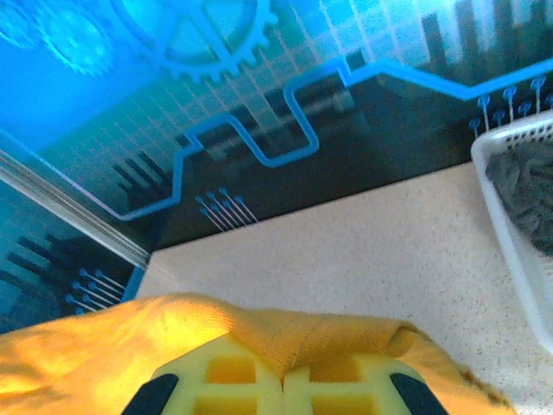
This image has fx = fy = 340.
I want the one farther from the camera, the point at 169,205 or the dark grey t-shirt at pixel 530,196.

The point at 169,205

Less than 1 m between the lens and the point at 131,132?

Yes

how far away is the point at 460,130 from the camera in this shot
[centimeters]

58.7 cm

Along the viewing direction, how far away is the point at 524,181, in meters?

0.464 m

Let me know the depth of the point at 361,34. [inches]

19.3 in

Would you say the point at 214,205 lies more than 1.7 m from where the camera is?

No

